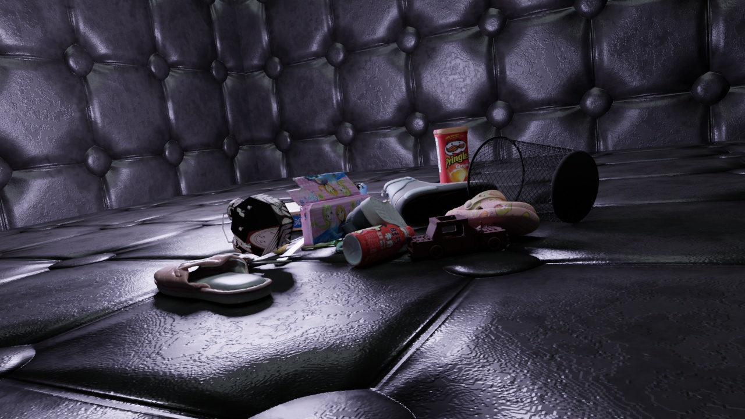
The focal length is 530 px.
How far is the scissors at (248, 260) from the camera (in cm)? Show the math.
Opposite edges: (207, 257), (299, 257)
Real size across the view ≈ 17.7 cm
Size in the image = 299 − 207 = 92 px
Distance = focal length × real size ÷ size in the image = 530 × 17.7 ÷ 92 = 102.0 cm
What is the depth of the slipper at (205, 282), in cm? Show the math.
Opposite edges: (156, 287), (270, 278)
Real size across the view ≈ 18.2 cm
Size in the image = √((270 − 156)² + (287 − 278)²) = 114 px
Distance = focal length × real size ÷ size in the image = 530 × 18.2 ÷ 114 = 84.6 cm
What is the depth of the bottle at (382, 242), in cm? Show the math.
Opposite edges: (343, 253), (414, 234)
Real size across the view ≈ 13.1 cm
Size in the image = √((414 − 343)² + (253 − 234)²) = 73 px
Distance = focal length × real size ÷ size in the image = 530 × 13.1 ÷ 73 = 95.1 cm
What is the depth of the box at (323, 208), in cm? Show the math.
Opposite edges: (300, 215), (369, 195)
Real size across the view ≈ 15.1 cm
Size in the image = √((369 − 300)² + (215 − 195)²) = 72 px
Distance = focal length × real size ÷ size in the image = 530 × 15.1 ÷ 72 = 111.2 cm
